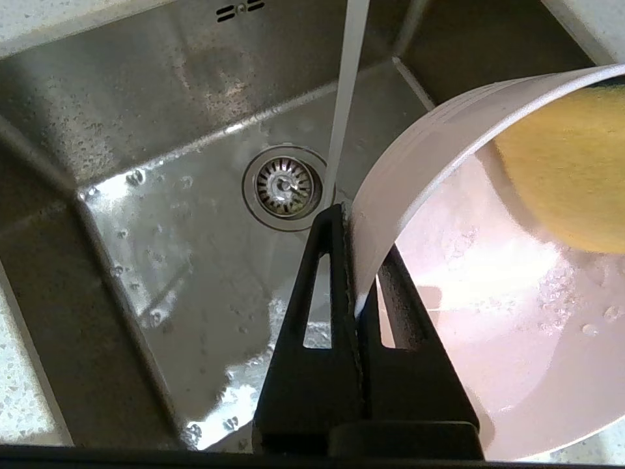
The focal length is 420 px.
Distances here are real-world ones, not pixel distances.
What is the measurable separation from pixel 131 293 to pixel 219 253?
110 millimetres

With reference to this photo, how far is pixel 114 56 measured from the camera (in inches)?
14.48

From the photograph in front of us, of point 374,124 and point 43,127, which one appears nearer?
point 43,127

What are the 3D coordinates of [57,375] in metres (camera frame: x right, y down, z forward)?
(-0.164, 0.091, 0.265)

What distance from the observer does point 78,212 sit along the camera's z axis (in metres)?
0.493

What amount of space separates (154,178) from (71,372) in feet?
0.958

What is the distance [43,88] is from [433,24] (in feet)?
1.430

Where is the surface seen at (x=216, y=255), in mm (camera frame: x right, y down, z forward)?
(-116, 26, 506)

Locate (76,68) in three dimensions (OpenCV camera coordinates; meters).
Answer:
(-0.202, -0.143, 0.356)

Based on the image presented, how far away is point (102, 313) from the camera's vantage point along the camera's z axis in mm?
418

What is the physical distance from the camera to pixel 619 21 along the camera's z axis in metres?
0.384

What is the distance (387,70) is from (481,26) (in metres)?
0.150

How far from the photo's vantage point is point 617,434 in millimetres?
282

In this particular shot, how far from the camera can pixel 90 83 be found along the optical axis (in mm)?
378

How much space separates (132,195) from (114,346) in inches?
7.67

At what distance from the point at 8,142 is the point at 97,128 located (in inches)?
3.28

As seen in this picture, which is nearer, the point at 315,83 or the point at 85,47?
the point at 85,47

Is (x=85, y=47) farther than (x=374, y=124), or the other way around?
(x=374, y=124)

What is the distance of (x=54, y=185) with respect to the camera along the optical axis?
1.502 ft

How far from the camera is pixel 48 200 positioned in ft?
1.409

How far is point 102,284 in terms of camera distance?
1.521ft
